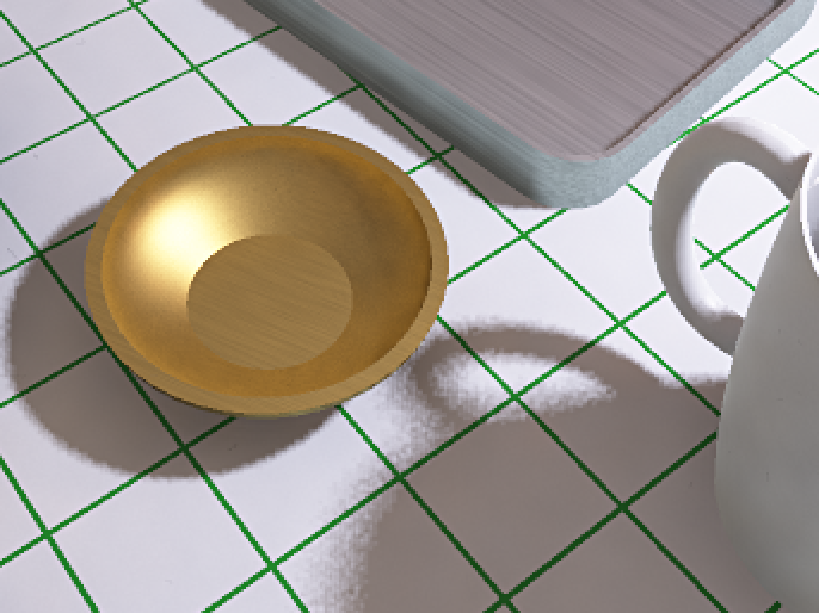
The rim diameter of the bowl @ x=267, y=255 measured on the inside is 8 centimeters.
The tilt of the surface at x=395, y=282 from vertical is 53°.
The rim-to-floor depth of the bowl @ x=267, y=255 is 2 centimeters.
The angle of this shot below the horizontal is 54°.
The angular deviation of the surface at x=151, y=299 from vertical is 56°.
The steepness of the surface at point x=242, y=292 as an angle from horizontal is 0°.
